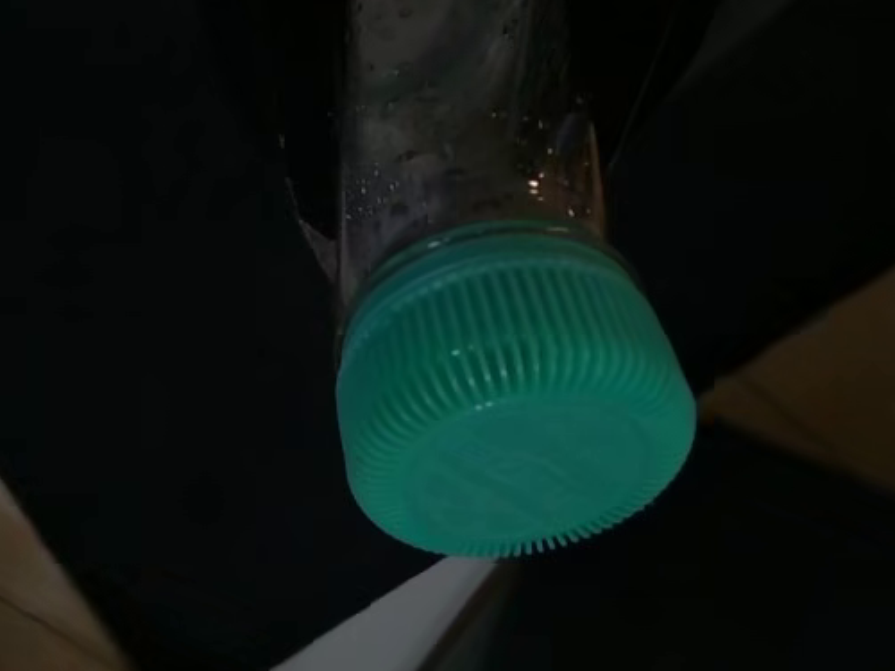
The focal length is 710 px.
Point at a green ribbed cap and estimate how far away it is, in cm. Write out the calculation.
Position in the image: (519, 408)
Edge pixels: (339, 419), (676, 364)
Span in the image = √((676 - 339)² + (419 - 364)²) = 341 px
Actual span ≈ 3.3 cm
Depth = focal length × actual span / span in the image = 710 × 3.3 / 341 = 6.9 cm
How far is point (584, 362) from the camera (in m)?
0.06
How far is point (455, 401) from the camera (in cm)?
6.2
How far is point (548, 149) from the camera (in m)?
0.07
